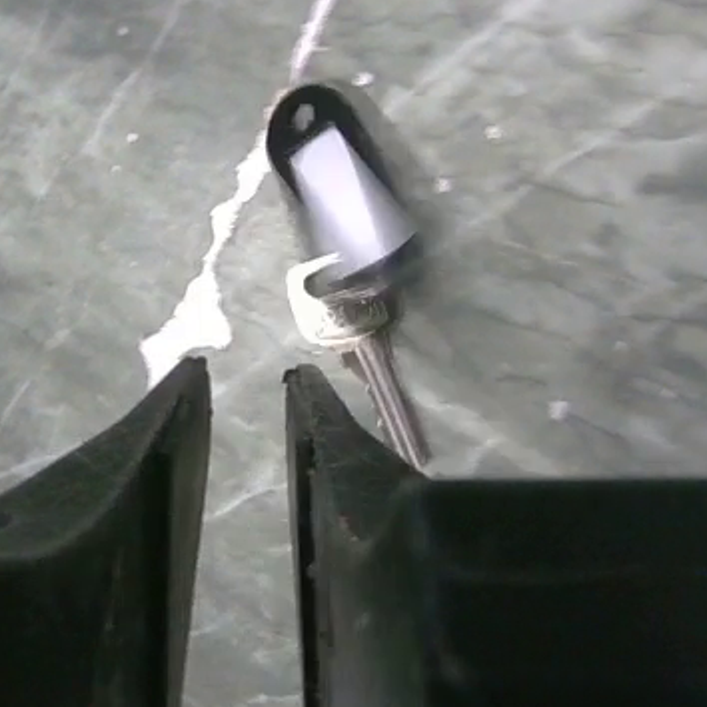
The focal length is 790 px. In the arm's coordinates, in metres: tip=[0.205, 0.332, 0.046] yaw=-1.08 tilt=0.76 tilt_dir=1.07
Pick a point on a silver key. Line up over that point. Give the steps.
Silver key: pixel (350, 322)
Going straight down, the gripper lands at: (328, 325)
Gap right in the image: about 0.004 m
Gap up in the image: about 0.001 m
Image right, in the arm's axes = (cos(yaw), sin(yaw)) = (cos(-1.08), sin(-1.08)) = (0.471, -0.882)
Image up, in the arm's axes = (-sin(yaw), cos(yaw)) = (0.882, 0.471)
Move = gap right * image right + gap up * image up = 0.004 * (0.471, -0.882) + 0.001 * (0.882, 0.471) = (0.003, -0.003) m
New position = tip + move = (0.205, 0.332) + (0.003, -0.003) = (0.208, 0.329) m
Distance to move = sqrt(0.003^2 + (-0.003)^2) = 0.004 m
Already lined up (within 0.02 m)? 0.004 < 0.02, so yes
